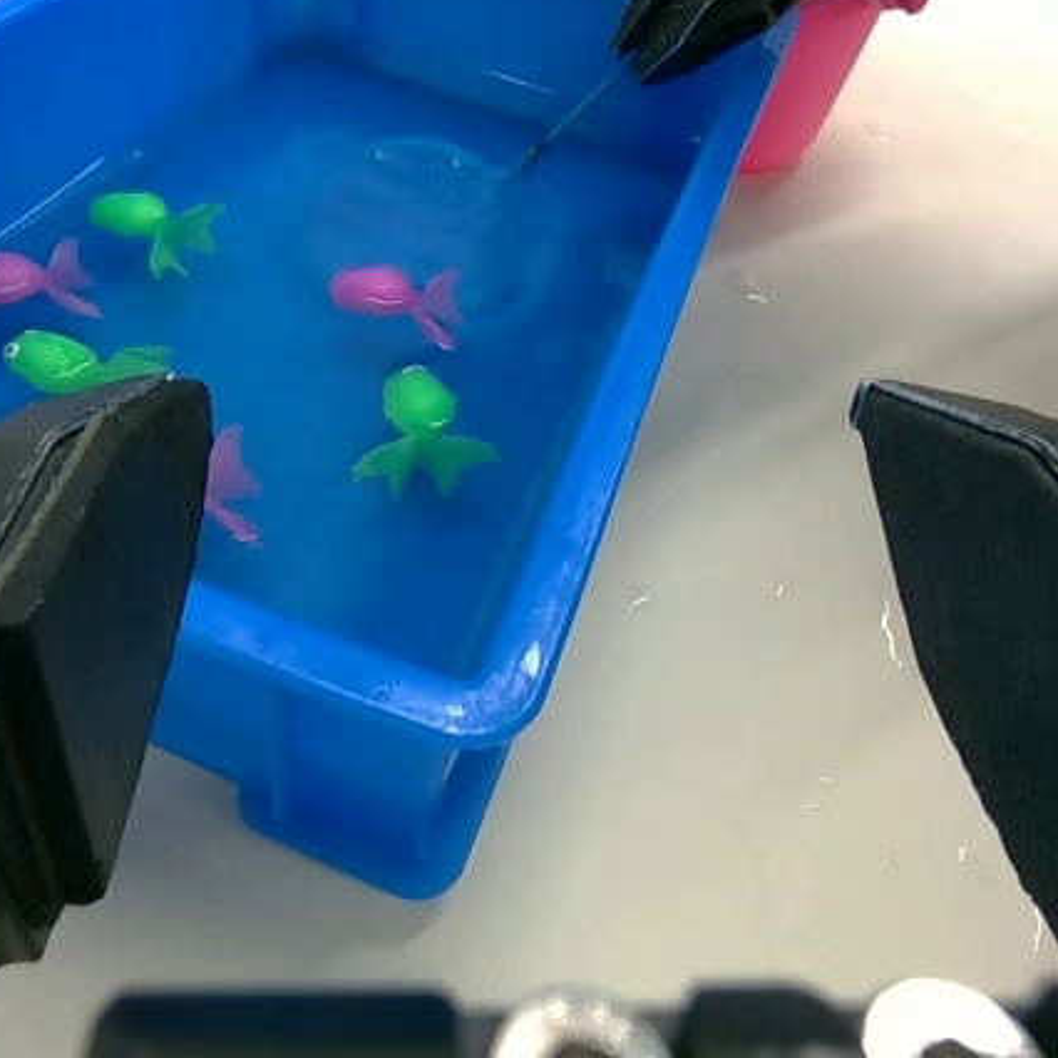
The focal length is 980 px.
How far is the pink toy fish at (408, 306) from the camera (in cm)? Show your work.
Real span ≈ 3.6 cm
Edges: (335, 301), (458, 311)
Span in pixels = √((458 − 335)² + (311 − 301)²) = 123 px
Distance from the camera = focal length × real span / span in pixels = 980 × 3.6 / 123 = 28.7 cm
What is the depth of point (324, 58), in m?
0.38
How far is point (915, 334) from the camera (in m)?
0.34
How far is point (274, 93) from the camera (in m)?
0.36
